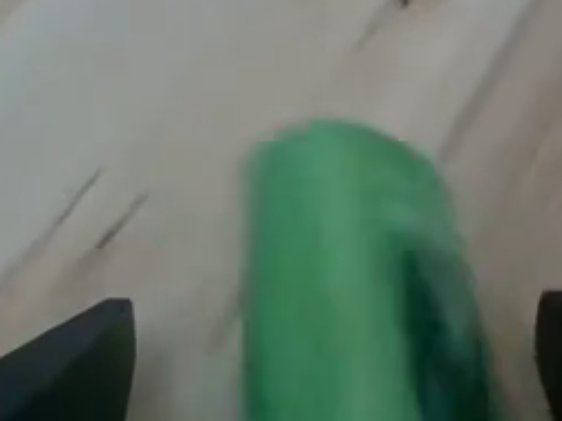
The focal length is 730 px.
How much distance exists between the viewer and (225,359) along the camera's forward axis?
0.11 m

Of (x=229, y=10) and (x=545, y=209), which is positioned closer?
(x=545, y=209)

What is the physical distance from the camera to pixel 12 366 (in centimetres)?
8.0

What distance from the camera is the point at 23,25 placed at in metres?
0.15

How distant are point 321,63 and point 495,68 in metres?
0.03

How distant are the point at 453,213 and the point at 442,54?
0.123ft

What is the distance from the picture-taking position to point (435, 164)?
0.13 meters

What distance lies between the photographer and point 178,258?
0.12 m

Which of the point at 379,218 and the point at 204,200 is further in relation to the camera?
the point at 204,200

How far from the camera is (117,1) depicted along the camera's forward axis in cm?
15.7

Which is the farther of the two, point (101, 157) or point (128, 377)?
point (101, 157)

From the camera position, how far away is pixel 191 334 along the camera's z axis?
0.12 m

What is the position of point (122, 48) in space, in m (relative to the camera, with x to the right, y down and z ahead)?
(-0.033, -0.034, 0.150)

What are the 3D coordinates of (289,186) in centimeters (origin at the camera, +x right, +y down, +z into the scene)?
(0.1, -0.3, 9.6)

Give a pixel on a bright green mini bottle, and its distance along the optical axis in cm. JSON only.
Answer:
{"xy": [363, 345], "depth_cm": 8.6}

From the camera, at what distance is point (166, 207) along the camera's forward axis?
128 mm

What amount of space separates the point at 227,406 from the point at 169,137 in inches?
2.08
